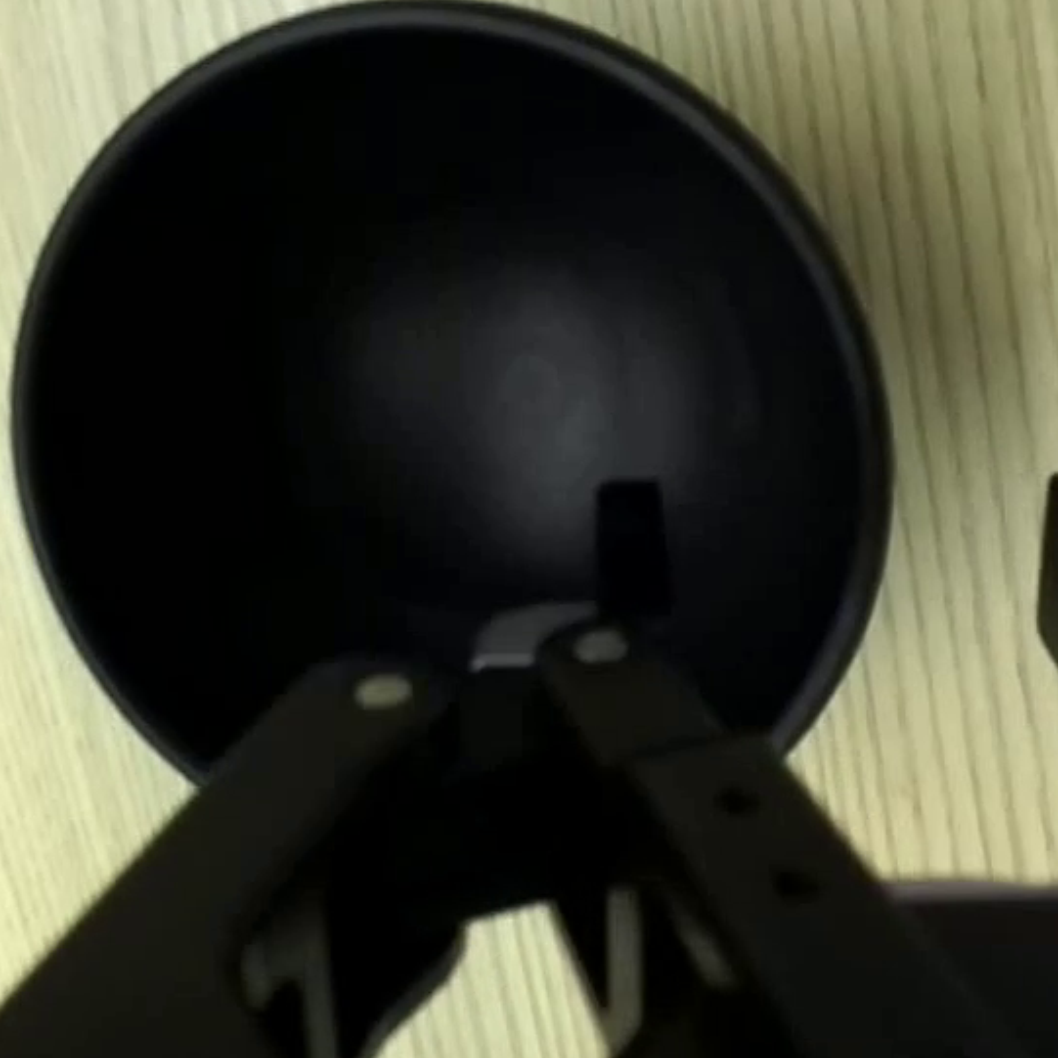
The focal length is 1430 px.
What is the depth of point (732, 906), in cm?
8.3
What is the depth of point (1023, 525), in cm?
23.7
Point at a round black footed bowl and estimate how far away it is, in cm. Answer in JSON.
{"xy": [440, 304], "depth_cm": 23.7}
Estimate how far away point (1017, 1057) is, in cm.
7.1
